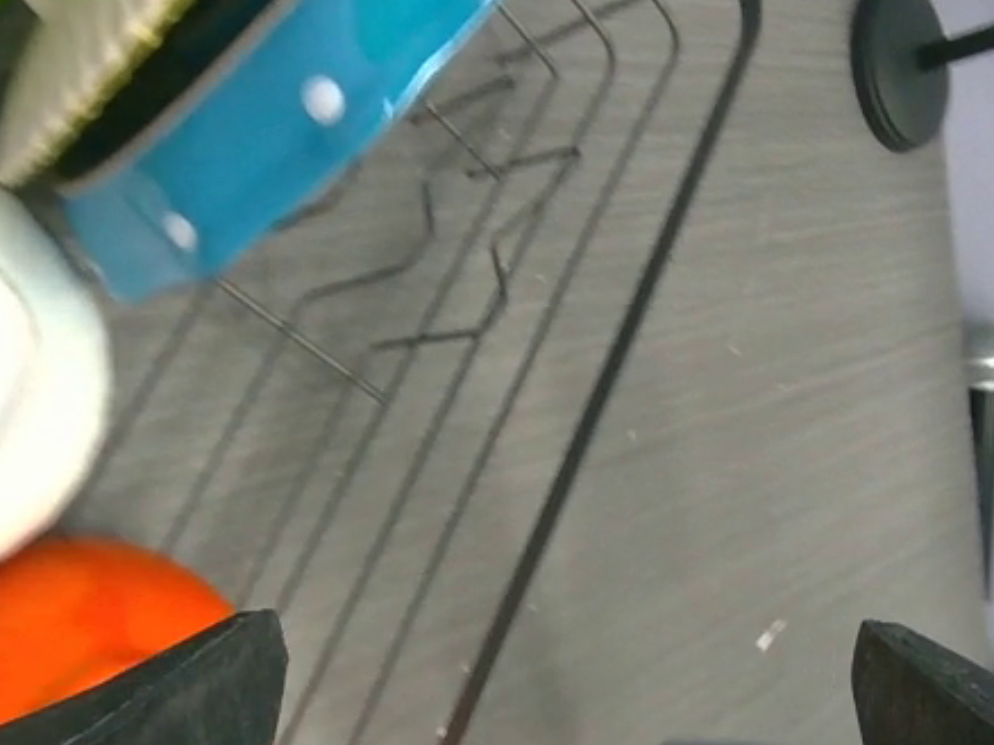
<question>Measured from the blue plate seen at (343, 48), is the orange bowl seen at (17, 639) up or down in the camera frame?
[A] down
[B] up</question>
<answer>[A] down</answer>
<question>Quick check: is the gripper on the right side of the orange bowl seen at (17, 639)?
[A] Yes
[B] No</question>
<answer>[A] Yes</answer>
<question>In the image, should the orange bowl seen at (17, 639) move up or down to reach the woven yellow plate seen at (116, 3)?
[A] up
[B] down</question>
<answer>[A] up</answer>
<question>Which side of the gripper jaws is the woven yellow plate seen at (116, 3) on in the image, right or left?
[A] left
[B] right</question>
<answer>[A] left</answer>
